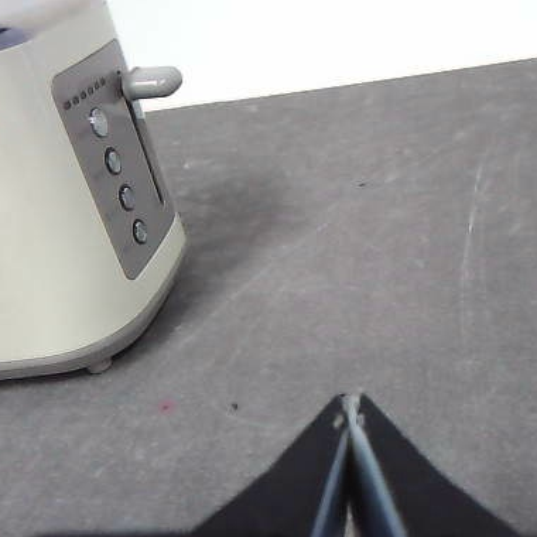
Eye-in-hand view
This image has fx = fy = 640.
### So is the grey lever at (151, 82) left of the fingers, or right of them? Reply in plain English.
The side of the gripper that the grey lever at (151, 82) is on is the left.

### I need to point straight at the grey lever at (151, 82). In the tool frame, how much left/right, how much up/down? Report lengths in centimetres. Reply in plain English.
To center the grey lever at (151, 82) on the tool axis, the gripper moves 10.7 centimetres to the left and 5.1 centimetres up.

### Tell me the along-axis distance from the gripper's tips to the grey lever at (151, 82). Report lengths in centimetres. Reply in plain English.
The along-axis distance from the fingertips to the grey lever at (151, 82) works out to 25.6 centimetres.

